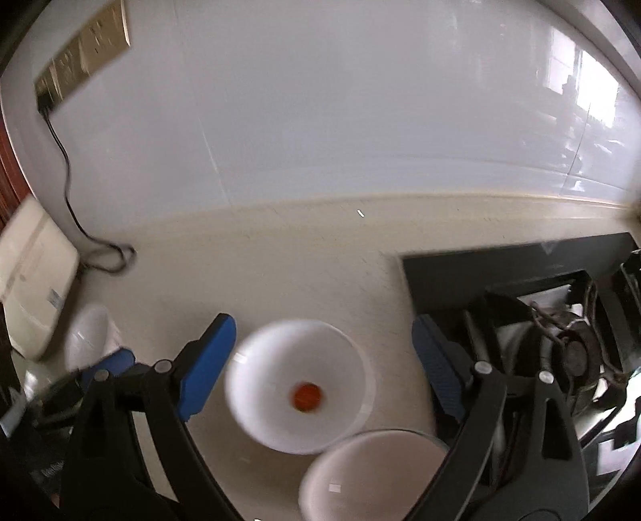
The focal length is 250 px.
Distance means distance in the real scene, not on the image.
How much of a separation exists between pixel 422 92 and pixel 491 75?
0.379ft

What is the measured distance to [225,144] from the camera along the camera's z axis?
279mm

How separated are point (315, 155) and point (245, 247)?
163mm

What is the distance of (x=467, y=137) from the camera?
279 millimetres

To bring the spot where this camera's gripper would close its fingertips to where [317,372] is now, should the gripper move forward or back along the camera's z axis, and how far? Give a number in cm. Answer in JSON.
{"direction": "forward", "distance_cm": 8.5}

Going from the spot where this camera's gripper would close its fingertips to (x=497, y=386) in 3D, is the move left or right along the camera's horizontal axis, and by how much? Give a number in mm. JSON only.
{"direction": "right", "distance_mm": 58}

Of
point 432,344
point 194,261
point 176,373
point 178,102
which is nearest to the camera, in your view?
point 176,373

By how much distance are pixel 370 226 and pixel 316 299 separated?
14.7 cm

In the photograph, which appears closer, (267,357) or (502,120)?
(267,357)

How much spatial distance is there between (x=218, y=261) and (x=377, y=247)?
0.740 feet

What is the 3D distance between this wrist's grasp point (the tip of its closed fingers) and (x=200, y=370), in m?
0.072

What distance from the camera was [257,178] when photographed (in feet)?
1.056

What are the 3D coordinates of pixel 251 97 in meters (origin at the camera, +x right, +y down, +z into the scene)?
(-0.084, -0.187, 0.239)

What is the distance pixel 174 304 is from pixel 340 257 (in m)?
0.235

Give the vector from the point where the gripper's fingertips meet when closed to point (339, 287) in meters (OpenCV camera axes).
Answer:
(0.018, 0.000, 0.164)

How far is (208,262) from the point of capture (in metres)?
0.332

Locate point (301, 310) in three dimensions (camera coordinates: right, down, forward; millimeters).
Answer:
(-24, 61, 276)

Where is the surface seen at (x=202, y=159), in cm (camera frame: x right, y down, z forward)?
(-16.3, -13.2, 29.0)

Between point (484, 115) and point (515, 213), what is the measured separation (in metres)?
0.217

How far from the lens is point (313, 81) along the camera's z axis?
23.1 cm

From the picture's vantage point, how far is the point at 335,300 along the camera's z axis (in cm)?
28.1

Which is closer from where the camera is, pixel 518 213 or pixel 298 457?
pixel 298 457

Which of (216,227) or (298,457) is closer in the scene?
(298,457)

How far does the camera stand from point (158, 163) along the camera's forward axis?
0.282m

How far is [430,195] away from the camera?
0.353m

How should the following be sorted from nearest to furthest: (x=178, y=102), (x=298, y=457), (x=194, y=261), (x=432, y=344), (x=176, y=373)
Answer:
(x=176, y=373) < (x=432, y=344) < (x=298, y=457) < (x=178, y=102) < (x=194, y=261)

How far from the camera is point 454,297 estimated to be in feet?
0.858
